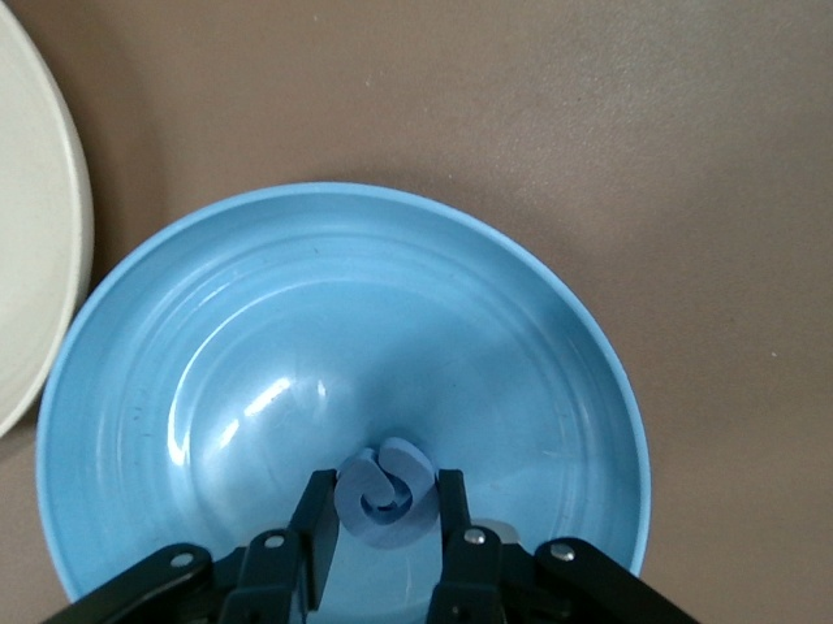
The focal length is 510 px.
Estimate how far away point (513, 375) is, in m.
0.173
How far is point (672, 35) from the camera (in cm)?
16.1
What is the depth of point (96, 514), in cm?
17.8
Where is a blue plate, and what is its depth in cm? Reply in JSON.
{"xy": [296, 325], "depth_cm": 17.9}
